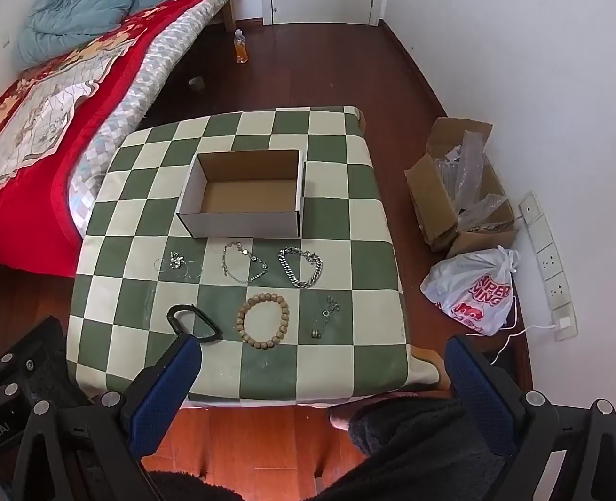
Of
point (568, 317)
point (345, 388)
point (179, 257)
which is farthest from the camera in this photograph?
point (568, 317)

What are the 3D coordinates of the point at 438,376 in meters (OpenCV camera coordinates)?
(0.207, 0.203, 0.401)

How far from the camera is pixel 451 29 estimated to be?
3.125 ft

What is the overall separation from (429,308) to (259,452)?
26.98 inches

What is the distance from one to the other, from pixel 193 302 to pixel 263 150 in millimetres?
265

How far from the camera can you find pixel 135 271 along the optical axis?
0.435 m

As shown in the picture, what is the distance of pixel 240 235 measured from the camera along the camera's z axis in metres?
0.455

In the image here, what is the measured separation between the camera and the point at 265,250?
452 millimetres

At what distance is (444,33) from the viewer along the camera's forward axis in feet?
3.334

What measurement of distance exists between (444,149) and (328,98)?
0.710m

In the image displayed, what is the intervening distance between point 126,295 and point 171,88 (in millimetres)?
1571

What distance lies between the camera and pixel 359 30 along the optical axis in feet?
5.964

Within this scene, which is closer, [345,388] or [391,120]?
[345,388]

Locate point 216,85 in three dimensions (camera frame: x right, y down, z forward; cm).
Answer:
(-53.8, -94.6, 142.6)

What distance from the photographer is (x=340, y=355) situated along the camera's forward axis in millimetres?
381

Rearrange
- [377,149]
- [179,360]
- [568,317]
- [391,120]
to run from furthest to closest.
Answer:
[391,120], [377,149], [568,317], [179,360]

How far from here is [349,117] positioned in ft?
1.952

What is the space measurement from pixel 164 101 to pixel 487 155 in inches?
65.67

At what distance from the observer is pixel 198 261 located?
44.3cm

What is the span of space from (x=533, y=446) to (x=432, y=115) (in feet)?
5.247

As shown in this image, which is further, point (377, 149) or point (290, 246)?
point (377, 149)

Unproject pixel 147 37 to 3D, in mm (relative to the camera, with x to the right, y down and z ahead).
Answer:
(-671, -867, 813)

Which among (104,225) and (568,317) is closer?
(104,225)
